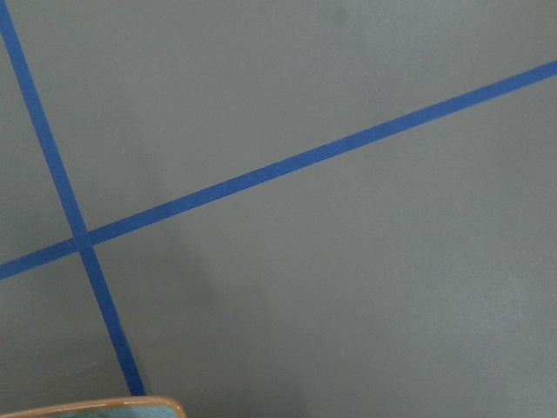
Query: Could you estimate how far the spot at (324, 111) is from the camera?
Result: approx. 0.286 metres
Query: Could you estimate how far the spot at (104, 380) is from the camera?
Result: approx. 0.277 metres
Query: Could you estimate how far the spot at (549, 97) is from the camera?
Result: approx. 0.291 metres
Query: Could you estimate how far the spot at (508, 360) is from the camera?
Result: approx. 0.284 metres
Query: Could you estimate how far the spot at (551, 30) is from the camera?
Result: approx. 0.292 metres
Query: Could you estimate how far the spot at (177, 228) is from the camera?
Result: approx. 0.281 metres
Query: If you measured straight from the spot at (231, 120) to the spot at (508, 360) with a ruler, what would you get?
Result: approx. 0.259 metres
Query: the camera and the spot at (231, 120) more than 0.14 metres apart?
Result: yes
